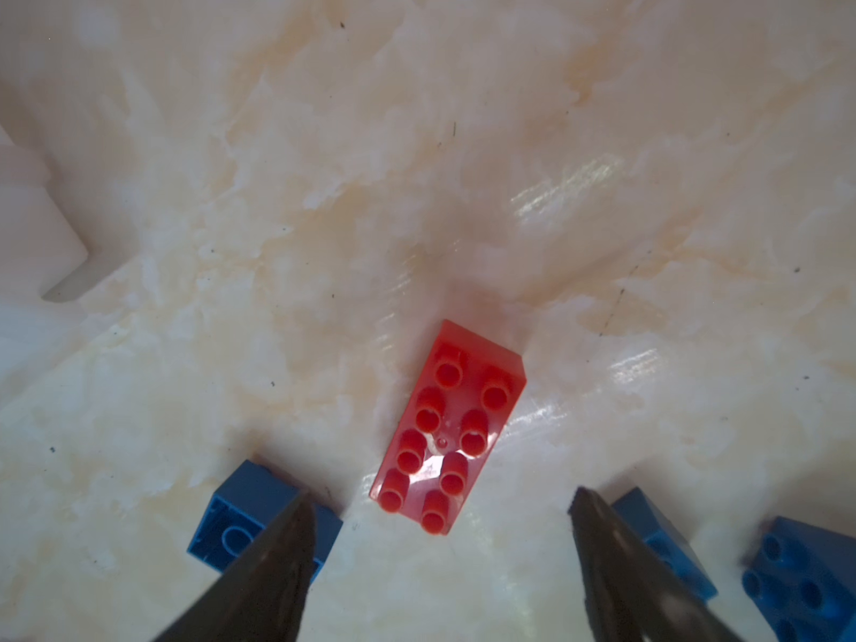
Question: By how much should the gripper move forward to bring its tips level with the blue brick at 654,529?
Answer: 14 mm

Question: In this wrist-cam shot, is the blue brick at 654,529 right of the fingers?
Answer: yes

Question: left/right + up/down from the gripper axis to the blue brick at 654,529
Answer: right 73 mm, down 30 mm

